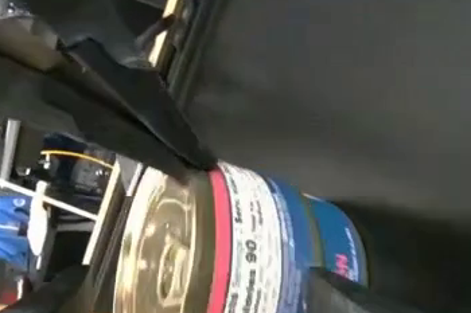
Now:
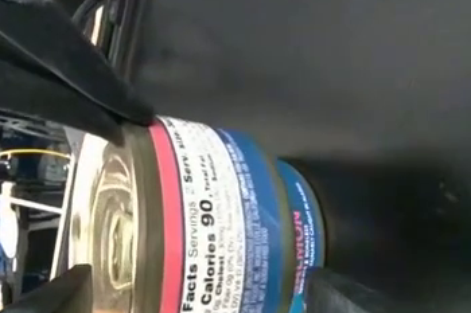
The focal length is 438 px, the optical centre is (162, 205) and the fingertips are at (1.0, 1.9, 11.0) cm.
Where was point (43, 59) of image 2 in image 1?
[137, 111]
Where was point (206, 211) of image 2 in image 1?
[251, 250]
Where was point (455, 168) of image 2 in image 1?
out of view
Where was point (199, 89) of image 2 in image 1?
[252, 120]
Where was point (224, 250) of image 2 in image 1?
[262, 285]
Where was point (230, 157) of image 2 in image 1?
[275, 205]
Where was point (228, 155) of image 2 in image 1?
[273, 203]
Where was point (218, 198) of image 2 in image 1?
[262, 239]
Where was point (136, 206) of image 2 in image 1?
[193, 239]
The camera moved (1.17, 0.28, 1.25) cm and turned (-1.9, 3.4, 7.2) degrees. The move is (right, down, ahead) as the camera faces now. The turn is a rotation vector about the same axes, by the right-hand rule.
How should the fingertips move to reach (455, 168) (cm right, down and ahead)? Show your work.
Match in image 1: out of view, so can't triangulate
Depth by eye ≈ 12.1 cm
Right of the camera = (x - centre x) · depth / focal length = (455 - 162) · 12.1 / 438 = 8.1 cm
Down from the camera = (y - centre y) · depth / focal length = (168 - 205) · 12.1 / 438 = -1.0 cm
From the fingertips = (right, down, depth) - fingertips = (8.1, -1.0, 12.1) - (1.0, 1.9, 11.0) = (7.1, -2.9, 1.1) cm
Between the fingers? no
